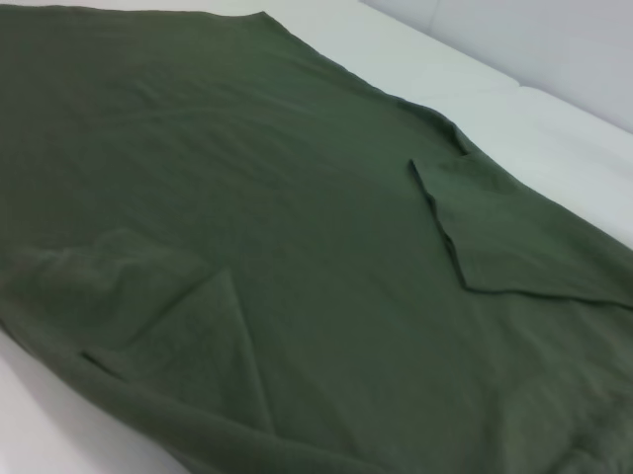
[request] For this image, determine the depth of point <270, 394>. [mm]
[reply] 282 mm
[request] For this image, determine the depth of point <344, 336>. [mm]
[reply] 330 mm
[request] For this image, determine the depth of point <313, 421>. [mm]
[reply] 276 mm
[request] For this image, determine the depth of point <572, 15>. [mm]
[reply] 851 mm
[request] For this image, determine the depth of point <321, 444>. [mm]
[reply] 267 mm
